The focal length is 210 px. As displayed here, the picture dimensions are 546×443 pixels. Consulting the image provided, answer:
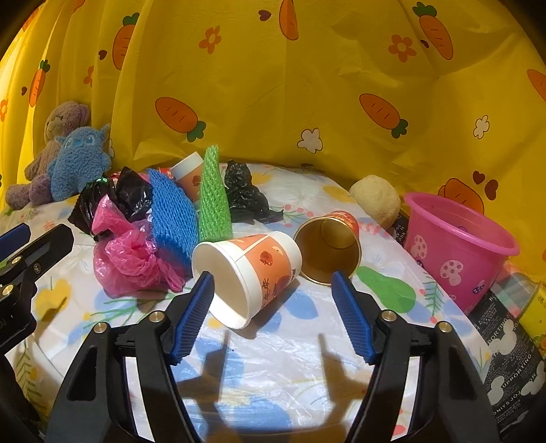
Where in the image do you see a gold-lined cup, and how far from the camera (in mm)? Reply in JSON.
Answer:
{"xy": [328, 246], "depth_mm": 256}

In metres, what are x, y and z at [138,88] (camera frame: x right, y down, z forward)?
(-0.312, -0.318, 0.344)

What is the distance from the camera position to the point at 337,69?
17.22 inches

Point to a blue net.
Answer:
(174, 211)

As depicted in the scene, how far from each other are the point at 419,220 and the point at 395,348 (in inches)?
10.18

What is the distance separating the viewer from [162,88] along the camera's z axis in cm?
41.6

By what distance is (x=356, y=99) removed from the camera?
475 mm

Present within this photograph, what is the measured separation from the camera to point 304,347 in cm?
14.6

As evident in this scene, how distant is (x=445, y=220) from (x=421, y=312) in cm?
27.9

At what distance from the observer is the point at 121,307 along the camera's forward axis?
15.1cm

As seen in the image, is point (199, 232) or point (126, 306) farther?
point (199, 232)

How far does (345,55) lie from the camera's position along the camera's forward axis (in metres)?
0.409

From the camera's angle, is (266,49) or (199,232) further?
(266,49)

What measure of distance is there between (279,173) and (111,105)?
516mm

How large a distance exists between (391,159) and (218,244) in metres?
0.608

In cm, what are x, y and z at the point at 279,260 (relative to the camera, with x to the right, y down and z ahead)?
(0.6, 3.0, 16.7)

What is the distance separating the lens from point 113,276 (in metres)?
0.148

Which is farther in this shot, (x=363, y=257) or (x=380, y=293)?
(x=363, y=257)

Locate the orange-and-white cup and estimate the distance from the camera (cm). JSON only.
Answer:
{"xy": [247, 272], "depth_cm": 13.8}

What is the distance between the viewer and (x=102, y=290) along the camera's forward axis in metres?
0.162

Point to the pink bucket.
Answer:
(457, 244)
